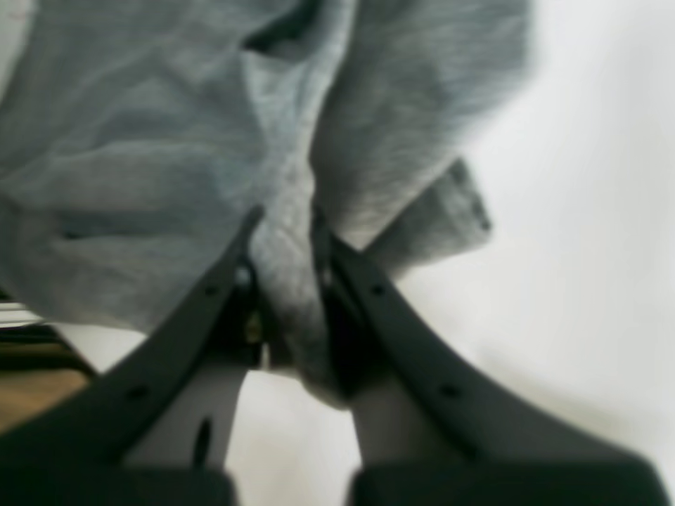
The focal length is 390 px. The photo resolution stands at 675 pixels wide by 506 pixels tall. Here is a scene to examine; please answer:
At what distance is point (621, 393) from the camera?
11.3 cm

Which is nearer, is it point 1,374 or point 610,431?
point 610,431

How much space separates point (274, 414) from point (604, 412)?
12.4 centimetres

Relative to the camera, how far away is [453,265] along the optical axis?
136mm

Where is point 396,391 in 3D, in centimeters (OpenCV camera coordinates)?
(1.0, 2.3, 6.5)

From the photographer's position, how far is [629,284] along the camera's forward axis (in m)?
0.114

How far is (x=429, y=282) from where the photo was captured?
0.139 metres

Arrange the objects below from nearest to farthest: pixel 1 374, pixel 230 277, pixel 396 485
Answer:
pixel 396 485 → pixel 230 277 → pixel 1 374

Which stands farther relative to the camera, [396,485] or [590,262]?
[590,262]

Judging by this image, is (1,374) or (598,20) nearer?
(598,20)

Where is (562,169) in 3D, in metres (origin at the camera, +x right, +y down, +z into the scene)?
(0.068, -0.026, 0.125)

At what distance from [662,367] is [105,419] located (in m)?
0.130

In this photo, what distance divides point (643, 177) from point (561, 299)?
0.130 ft

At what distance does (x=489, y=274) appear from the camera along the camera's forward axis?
13.4 centimetres

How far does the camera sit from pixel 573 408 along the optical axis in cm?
11.8

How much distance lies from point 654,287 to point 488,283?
41 millimetres

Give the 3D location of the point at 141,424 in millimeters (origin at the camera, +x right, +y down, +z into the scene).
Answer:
(-26, 23, 49)

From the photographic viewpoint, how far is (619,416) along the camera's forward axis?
112 millimetres

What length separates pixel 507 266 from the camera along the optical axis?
132 mm

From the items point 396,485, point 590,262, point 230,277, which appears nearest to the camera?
point 396,485

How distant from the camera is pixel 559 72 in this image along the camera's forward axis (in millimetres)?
128

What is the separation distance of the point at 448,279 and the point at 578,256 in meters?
0.037

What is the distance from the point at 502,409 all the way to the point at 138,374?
5.5 centimetres
